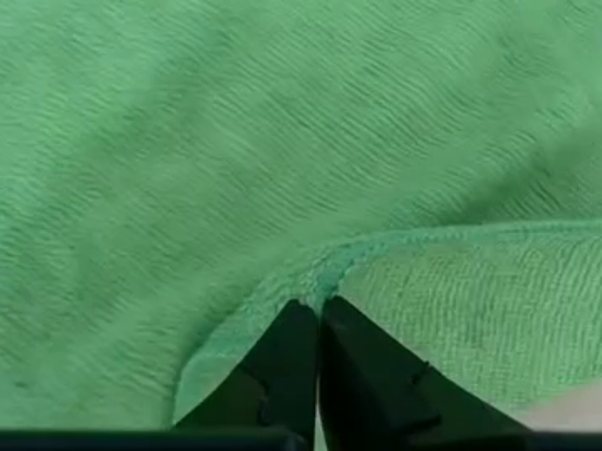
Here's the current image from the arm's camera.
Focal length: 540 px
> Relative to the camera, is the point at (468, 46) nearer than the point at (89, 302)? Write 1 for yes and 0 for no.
0
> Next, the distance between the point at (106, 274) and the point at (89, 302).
0.3 inches
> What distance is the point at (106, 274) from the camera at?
5.5 inches
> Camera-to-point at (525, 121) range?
6.6 inches
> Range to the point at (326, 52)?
6.3 inches
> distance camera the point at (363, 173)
6.2 inches
